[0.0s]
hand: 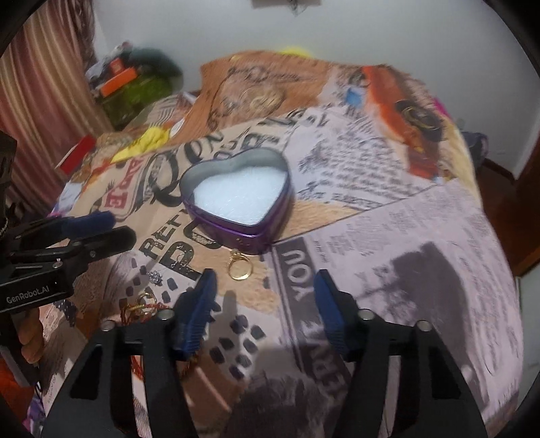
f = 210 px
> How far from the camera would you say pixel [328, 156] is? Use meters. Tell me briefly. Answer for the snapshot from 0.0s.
Pixel [328, 156] has a depth from the camera of 0.218m.
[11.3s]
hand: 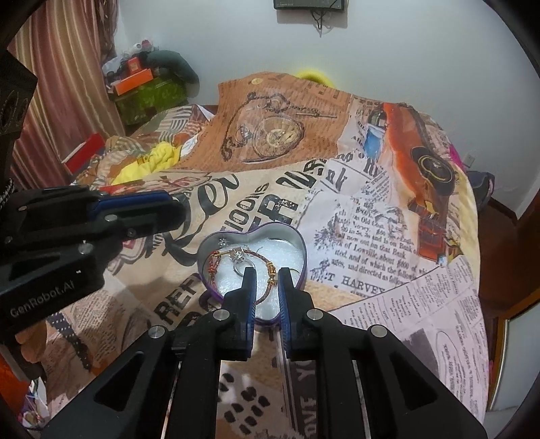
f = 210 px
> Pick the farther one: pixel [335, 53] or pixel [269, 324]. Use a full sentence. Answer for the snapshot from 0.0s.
Ranking pixel [335, 53] and pixel [269, 324] by depth, the farther comes out as pixel [335, 53].
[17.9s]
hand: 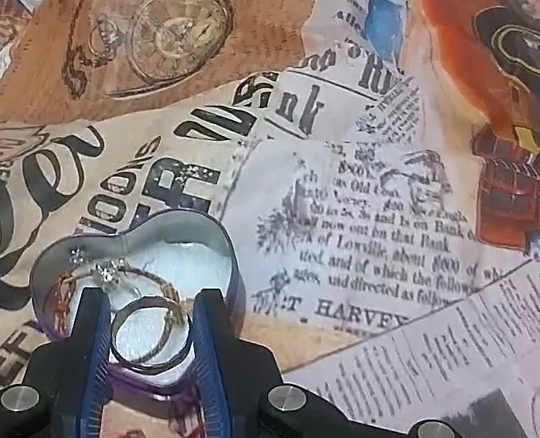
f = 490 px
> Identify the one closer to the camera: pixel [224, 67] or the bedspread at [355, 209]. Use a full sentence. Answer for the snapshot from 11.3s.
Between pixel [224, 67] and the bedspread at [355, 209], the one that comes first in depth is the bedspread at [355, 209].
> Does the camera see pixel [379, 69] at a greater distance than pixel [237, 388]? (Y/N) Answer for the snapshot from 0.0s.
Y
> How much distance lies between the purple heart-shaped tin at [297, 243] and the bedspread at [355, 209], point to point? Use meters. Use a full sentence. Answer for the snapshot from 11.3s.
The direct distance between the purple heart-shaped tin at [297, 243] and the bedspread at [355, 209] works out to 0.093m.
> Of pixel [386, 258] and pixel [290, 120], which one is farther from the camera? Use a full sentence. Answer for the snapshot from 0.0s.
Given pixel [290, 120] and pixel [386, 258], the farther one from the lens is pixel [290, 120].
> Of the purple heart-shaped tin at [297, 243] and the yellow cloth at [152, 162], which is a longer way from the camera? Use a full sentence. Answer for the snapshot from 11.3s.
Depth comparison of the purple heart-shaped tin at [297, 243] and the yellow cloth at [152, 162]: the farther is the yellow cloth.
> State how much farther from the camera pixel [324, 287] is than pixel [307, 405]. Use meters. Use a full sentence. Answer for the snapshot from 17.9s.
The additional distance from the camera to pixel [324, 287], beyond pixel [307, 405], is 0.172m.
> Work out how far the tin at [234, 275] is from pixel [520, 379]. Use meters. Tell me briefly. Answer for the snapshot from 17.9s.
distance from the tin at [234, 275] to pixel [520, 379] is roughly 0.153m
